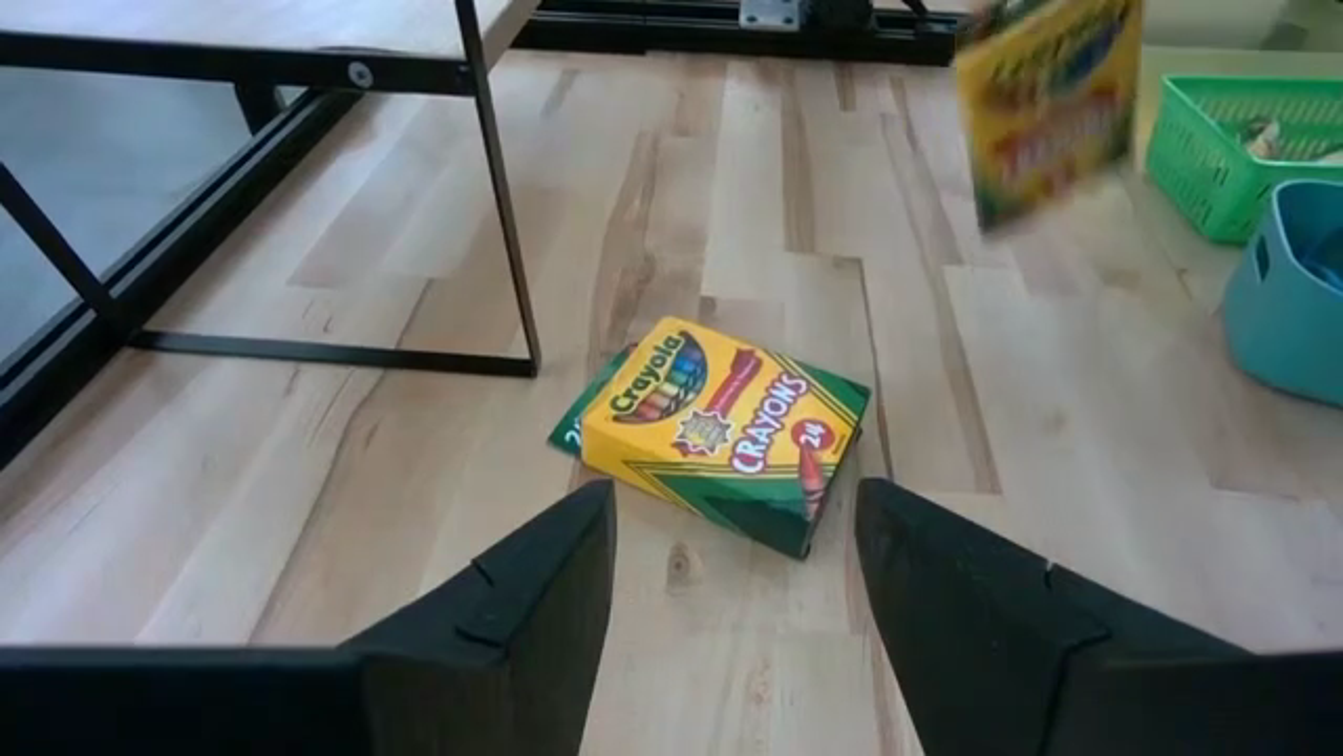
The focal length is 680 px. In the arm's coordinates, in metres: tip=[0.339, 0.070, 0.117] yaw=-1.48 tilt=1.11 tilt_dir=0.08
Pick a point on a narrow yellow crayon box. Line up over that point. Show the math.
Narrow yellow crayon box: pixel (720, 423)
Going straight down, the gripper lands at: (708, 754)
Gap right in the image: about 0.008 m
Gap up in the image: about 0.110 m
Image right, in the arm's axes = (cos(yaw), sin(yaw)) = (cos(-1.48), sin(-1.48)) = (0.091, -0.996)
Image up, in the arm's axes = (-sin(yaw), cos(yaw)) = (0.996, 0.091)
Move = gap right * image right + gap up * image up = 0.008 * (0.091, -0.996) + 0.110 * (0.996, 0.091) = (0.110, 0.002) m
Goal = tip + move = (0.339, 0.070) + (0.110, 0.002) = (0.449, 0.072) m
Length of the move = sqrt(0.110^2 + 0.002^2) = 0.110 m
Lined up before the move (within 0.02 m)? 0.110 >= 0.02, so no
